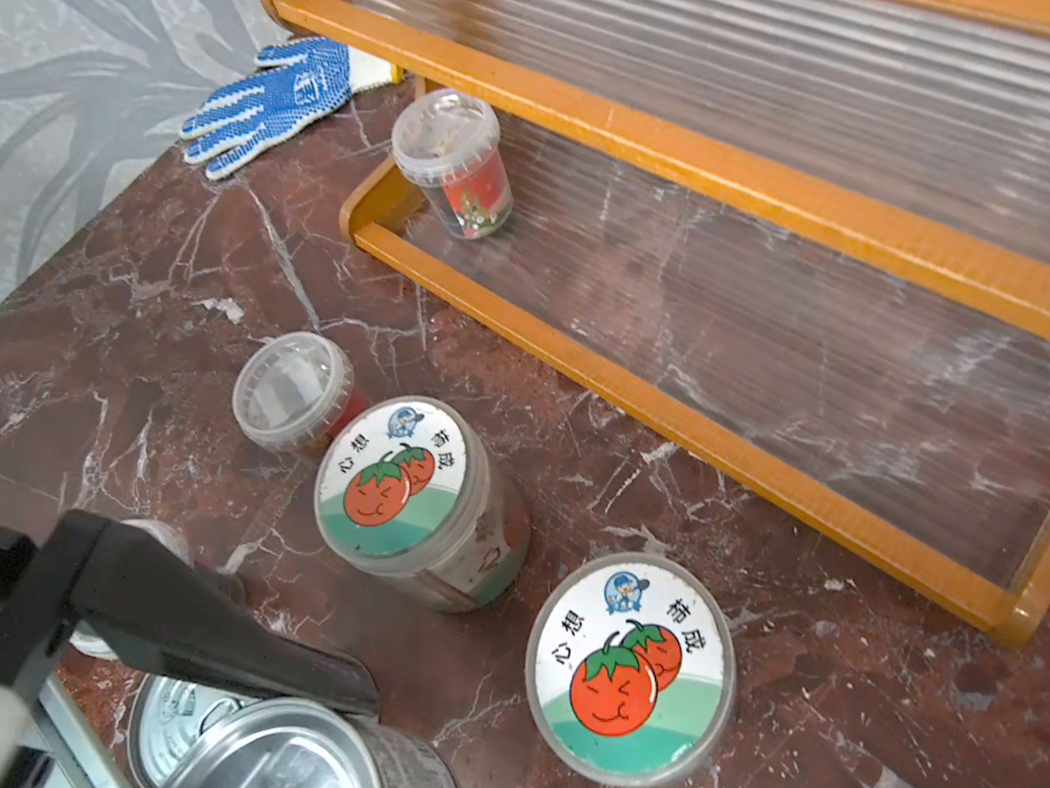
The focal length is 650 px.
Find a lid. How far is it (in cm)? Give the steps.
Position in the image: (629, 676)
Edge pixels: (526, 669), (734, 669)
Span in the image = 734 − 526 = 208 px
Physical span ≈ 8.2 cm
Depth = focal length × physical span ÷ span in the image = 650 × 8.2 ÷ 208 = 25.6 cm
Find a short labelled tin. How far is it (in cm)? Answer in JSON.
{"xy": [283, 756], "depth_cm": 18.6}
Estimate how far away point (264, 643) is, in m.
0.175
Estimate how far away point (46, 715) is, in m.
0.393
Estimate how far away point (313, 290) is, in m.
0.499
